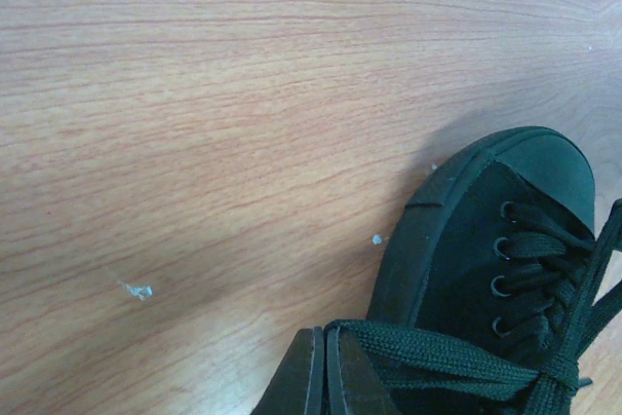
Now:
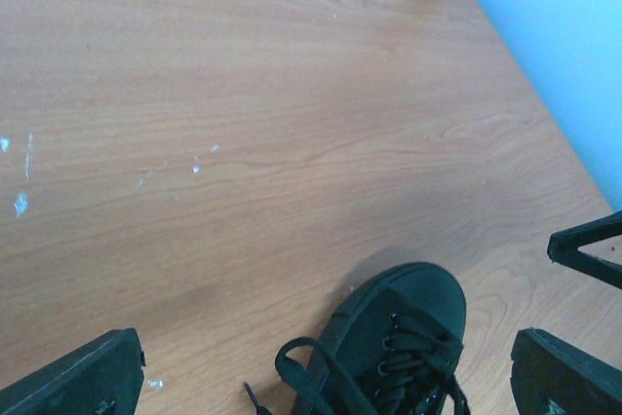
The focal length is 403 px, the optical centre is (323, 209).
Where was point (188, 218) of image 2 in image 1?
[191, 26]
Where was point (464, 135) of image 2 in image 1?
out of view
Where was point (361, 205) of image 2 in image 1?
[446, 52]
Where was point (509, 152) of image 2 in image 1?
[619, 15]
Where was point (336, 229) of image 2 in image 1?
[413, 80]
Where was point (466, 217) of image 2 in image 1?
[570, 90]
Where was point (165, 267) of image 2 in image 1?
[153, 101]
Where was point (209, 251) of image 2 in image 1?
[227, 84]
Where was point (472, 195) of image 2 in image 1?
[577, 63]
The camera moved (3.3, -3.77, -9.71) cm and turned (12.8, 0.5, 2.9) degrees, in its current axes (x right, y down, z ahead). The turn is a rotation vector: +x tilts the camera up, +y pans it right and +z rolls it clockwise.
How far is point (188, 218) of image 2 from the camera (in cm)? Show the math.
Same point in image 1: (191, 26)
Lens distortion: small
Corrected for the turn = (191, 26) rotated by (-12.8, -0.5, -2.9) degrees = (190, 132)
Shift in y = 132 - 218 = -86 px
Pixels from centre = 132 - 209 = -77 px
Depth = (focal length * move down - pixels from centre * move ahead) / shift = (403 * (-3.77) - (-77) * (-9.71)) / (-86) = (-1519.31 - 747.67) / (-86) = -2266.98 / (-86) = 26.4 cm
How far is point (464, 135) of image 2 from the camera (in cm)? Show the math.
Same point in image 1: out of view, so can't triangulate
Estimated depth ~ 47.7 cm
